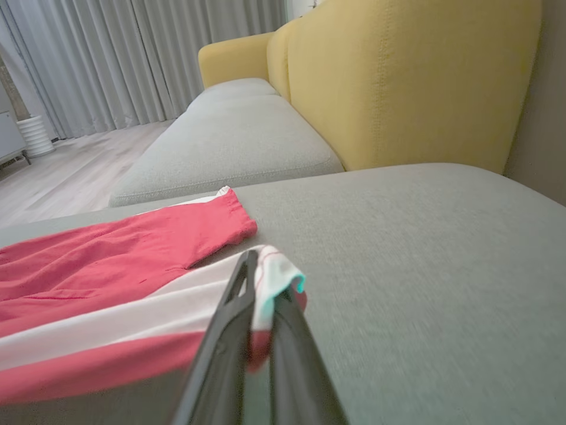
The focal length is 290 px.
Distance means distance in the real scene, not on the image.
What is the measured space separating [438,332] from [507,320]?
52 mm

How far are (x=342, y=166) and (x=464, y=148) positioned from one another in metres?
0.237

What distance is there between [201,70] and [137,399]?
116.70 inches

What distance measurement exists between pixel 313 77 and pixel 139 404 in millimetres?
1007

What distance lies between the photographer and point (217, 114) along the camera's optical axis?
1.119m

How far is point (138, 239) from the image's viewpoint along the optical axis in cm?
31.0

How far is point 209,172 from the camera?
643mm

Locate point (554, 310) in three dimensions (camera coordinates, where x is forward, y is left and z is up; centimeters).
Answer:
(21.7, -19.8, -7.2)

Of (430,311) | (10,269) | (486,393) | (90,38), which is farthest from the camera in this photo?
(90,38)

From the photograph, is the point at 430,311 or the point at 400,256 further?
the point at 400,256

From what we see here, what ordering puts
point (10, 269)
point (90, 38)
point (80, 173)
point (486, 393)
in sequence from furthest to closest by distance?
point (90, 38)
point (80, 173)
point (10, 269)
point (486, 393)

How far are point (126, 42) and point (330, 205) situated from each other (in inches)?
152.29

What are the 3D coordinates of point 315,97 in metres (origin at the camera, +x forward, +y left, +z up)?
(0.970, -0.100, 0.364)

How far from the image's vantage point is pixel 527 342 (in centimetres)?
19.8

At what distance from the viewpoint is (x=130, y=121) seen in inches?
141.01

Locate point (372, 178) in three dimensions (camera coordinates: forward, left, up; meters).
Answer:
(0.443, -0.129, 0.049)

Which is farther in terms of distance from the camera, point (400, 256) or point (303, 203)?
point (303, 203)

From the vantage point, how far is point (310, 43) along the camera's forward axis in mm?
975

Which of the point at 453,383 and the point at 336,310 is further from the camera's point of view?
the point at 336,310

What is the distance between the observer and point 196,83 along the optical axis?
3.500 meters

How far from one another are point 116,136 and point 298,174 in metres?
3.279

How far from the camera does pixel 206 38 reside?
332.1 cm

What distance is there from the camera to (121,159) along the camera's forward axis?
2259mm
